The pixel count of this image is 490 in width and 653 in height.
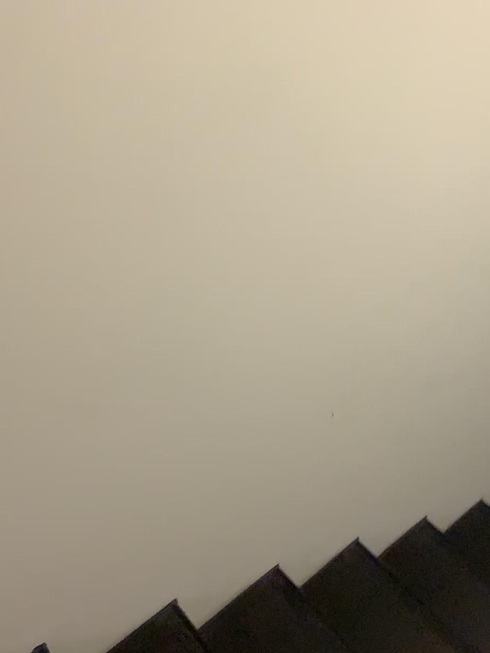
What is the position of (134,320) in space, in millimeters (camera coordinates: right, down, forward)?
(-186, -11, 1450)

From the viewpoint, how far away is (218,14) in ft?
4.12

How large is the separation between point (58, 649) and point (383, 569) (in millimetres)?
992

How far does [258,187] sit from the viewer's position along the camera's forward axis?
1488 mm

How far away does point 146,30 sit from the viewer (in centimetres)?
119

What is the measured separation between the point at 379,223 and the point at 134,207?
2.04ft

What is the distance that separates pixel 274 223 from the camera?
156cm

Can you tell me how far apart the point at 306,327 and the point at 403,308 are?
0.31 m

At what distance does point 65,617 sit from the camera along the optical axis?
172cm

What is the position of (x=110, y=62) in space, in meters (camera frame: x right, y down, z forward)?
(-0.19, -0.37, 1.18)

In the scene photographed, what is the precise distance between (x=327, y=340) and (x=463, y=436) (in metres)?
0.87

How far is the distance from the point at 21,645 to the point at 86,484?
1.20ft

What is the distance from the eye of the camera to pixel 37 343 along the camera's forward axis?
1344 millimetres

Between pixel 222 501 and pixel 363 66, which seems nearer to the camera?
pixel 363 66

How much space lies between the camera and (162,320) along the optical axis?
58.8 inches

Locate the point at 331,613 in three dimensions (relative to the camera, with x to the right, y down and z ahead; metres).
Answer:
(0.22, 0.73, 2.22)

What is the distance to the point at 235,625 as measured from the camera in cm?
205

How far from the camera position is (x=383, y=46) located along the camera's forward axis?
4.97 feet

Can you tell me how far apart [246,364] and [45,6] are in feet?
2.73
